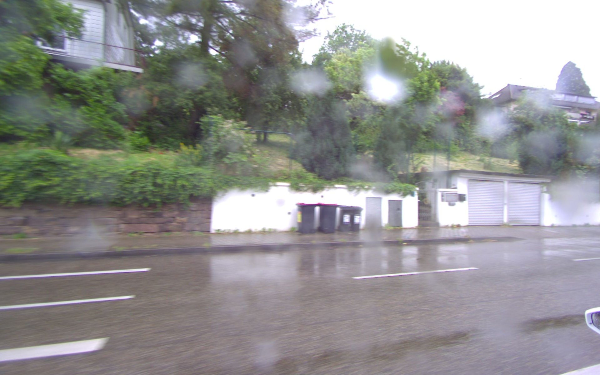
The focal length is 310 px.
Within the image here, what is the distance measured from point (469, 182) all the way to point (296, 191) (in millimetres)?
8930

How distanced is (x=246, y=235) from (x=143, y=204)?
3.32 meters

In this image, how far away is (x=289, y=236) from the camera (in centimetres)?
1120

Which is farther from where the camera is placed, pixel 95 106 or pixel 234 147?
pixel 95 106

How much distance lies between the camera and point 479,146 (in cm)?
3553

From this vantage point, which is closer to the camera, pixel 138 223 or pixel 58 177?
pixel 58 177

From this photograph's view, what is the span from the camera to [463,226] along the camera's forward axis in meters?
14.5

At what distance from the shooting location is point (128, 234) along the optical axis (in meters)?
9.14

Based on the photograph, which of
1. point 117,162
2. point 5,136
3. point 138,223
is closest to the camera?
point 138,223

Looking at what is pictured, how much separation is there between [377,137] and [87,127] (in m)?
11.6

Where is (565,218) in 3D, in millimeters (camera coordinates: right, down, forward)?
(14489, 1507, 16910)

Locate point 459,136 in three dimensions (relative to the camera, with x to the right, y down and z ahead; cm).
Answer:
(1726, -564, 3374)

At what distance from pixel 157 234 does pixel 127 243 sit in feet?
2.77

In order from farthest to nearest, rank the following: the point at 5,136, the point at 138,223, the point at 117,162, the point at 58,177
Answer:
1. the point at 5,136
2. the point at 117,162
3. the point at 138,223
4. the point at 58,177

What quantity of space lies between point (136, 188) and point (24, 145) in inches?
147

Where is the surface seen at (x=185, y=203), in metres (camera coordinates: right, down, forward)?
(-3.71, 0.43, 9.79)

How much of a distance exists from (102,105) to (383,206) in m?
13.6

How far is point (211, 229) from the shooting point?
10193 mm

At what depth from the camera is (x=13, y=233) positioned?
827cm

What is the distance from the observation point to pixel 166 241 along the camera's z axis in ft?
30.4

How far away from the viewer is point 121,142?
1145cm

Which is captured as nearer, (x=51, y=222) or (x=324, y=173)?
(x=51, y=222)

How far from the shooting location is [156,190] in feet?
30.8
